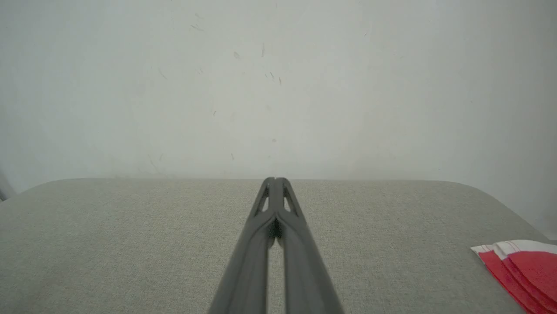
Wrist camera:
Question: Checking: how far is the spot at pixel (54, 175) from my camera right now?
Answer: Somewhere near 29.8 in.

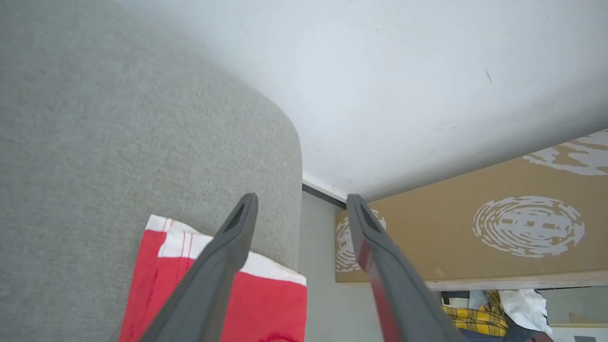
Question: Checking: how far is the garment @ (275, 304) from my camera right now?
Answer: Somewhere near 8.7 in.

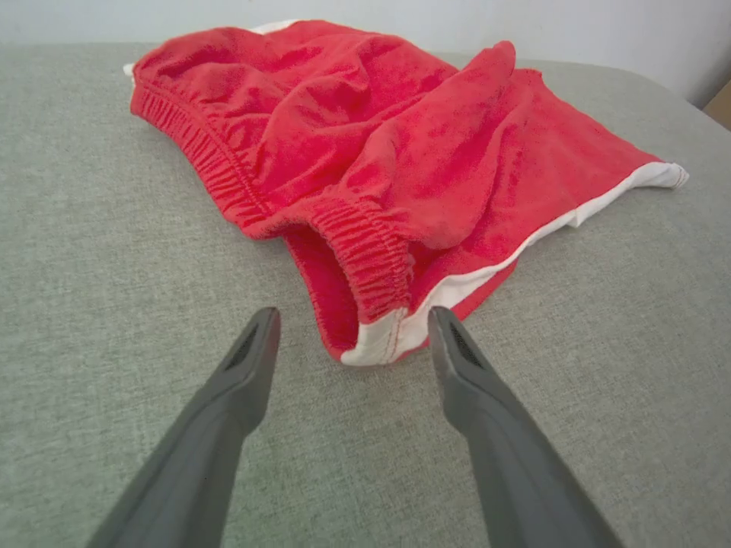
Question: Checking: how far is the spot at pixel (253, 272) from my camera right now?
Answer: Somewhere near 6.1 in.

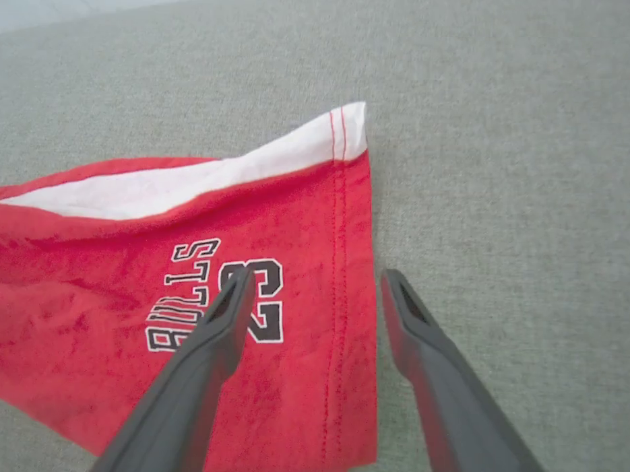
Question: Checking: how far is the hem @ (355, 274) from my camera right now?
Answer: Somewhere near 5.8 in.

